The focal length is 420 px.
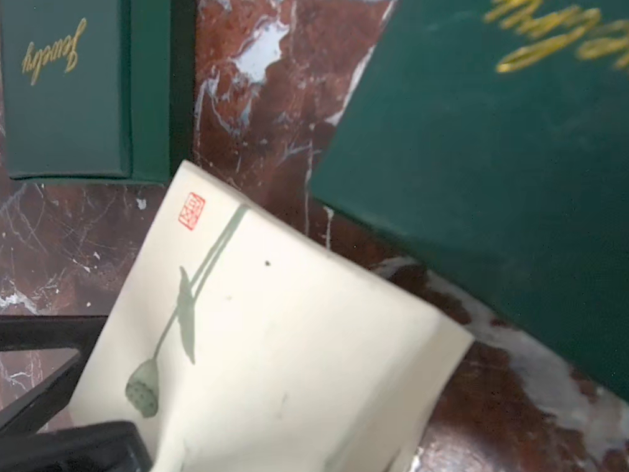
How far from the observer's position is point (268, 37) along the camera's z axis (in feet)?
0.487

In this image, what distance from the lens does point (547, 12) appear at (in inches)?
3.10

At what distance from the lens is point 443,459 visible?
121mm

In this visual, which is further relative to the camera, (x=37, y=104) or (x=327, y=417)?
(x=37, y=104)

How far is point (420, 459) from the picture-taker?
0.406ft

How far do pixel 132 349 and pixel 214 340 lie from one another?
31 mm

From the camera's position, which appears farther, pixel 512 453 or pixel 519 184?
pixel 512 453

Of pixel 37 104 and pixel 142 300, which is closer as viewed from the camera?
pixel 142 300

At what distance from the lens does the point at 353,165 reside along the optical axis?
9.5cm

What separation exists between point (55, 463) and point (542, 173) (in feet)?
0.358

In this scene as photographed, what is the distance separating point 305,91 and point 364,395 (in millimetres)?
96

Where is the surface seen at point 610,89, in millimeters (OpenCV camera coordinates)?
(44, -20, 75)

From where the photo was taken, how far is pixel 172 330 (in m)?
0.102

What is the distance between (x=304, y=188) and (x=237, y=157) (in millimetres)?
30

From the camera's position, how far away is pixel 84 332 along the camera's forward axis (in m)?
0.132

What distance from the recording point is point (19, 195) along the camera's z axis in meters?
0.232

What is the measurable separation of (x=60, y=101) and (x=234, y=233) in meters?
0.101

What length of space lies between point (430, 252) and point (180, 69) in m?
0.115

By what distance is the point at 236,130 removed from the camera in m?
0.155

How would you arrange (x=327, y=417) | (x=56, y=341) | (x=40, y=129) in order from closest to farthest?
(x=327, y=417) → (x=56, y=341) → (x=40, y=129)

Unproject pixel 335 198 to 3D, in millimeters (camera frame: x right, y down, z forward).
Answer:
(4, -7, 97)

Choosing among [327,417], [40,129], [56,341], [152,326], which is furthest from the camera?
[40,129]

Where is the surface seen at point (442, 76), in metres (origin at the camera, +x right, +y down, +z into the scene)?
(0.023, -0.027, 0.086)
